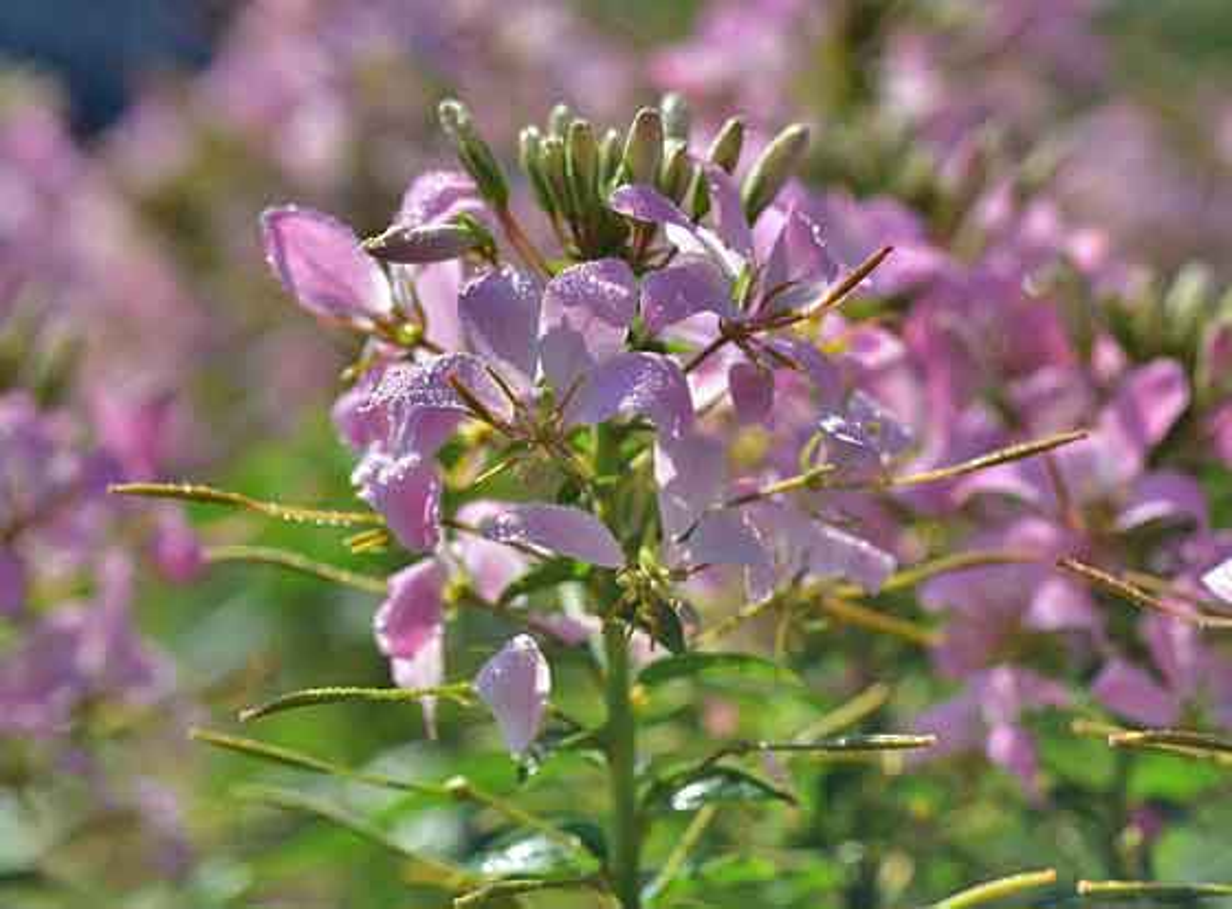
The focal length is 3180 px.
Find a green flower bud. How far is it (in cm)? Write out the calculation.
Position in the image: (474, 152)
Edges: (445, 102), (504, 205)
Span in the image = √((504 − 445)² + (205 − 102)²) = 119 px
True span ≈ 1.6 cm
Distance from the camera = focal length × true span / span in the image = 3180 × 1.6 / 119 = 42.8 cm
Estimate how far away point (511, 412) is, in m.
0.401
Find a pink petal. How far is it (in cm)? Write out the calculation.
Position in the image: (434, 390)
Edges: (368, 401), (496, 384)
Span in the image = √((496 − 368)² + (401 − 384)²) = 129 px
True span ≈ 1.6 cm
Distance from the camera = focal length × true span / span in the image = 3180 × 1.6 / 129 = 39.4 cm
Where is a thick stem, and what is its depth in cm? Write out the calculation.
Position in the image: (621, 769)
Edges: (614, 619), (628, 907)
Span in the image = √((628 − 614)² + (907 − 619)²) = 288 px
True span ≈ 3.8 cm
Distance from the camera = focal length × true span / span in the image = 3180 × 3.8 / 288 = 42.0 cm
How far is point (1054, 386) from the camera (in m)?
0.490
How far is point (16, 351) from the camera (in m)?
0.537
